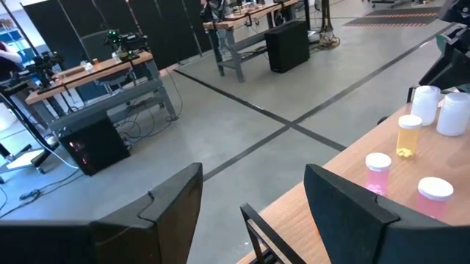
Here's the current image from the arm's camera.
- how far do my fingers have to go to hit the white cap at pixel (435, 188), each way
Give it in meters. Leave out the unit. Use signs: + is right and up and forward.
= (0.186, -0.074, 0.105)
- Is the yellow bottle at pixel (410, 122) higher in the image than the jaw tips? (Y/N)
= Y
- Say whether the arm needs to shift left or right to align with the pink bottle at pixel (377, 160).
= right
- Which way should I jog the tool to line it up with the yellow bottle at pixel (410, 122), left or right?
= right
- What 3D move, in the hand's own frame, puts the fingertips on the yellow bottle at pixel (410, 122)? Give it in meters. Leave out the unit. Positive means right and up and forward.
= (0.231, -0.041, 0.219)
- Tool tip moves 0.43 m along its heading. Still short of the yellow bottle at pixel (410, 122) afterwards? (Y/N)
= N
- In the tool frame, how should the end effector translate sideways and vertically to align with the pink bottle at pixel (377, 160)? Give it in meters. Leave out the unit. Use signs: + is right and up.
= (0.158, -0.070)
